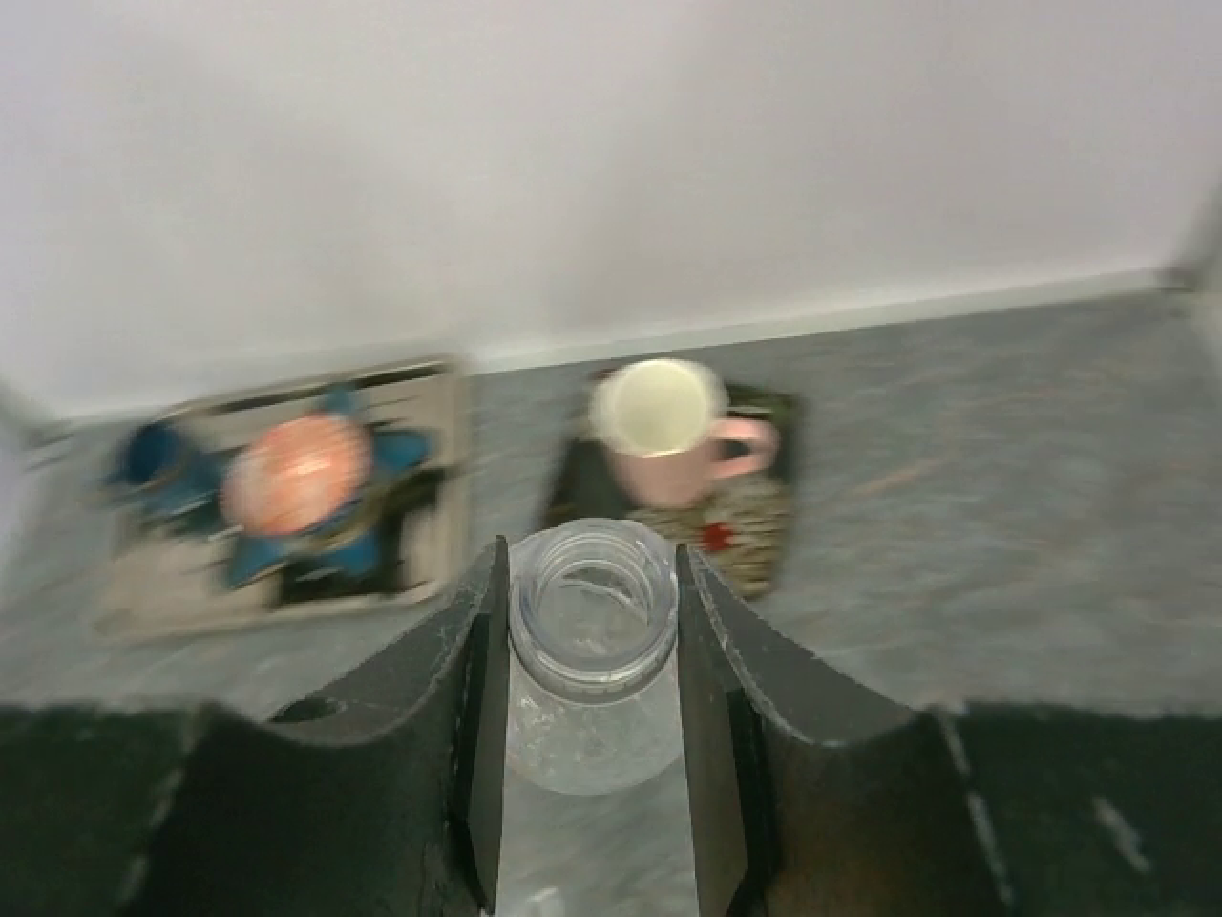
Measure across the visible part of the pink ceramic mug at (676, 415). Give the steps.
Actual size ≈ 11.0 cm
Edges: (649, 359), (712, 488)
Size in pixels = √((712 − 649)² + (488 − 359)²) = 144 px
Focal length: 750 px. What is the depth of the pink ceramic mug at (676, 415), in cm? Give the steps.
Depth = focal length × actual size / size in pixels = 750 × 11.0 / 144 = 57.3 cm
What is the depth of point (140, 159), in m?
0.561
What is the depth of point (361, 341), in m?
0.741
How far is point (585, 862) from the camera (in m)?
0.501
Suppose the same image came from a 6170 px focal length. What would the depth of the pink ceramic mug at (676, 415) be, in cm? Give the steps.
Depth = focal length × actual size / size in pixels = 6170 × 11.0 / 144 = 471.3 cm
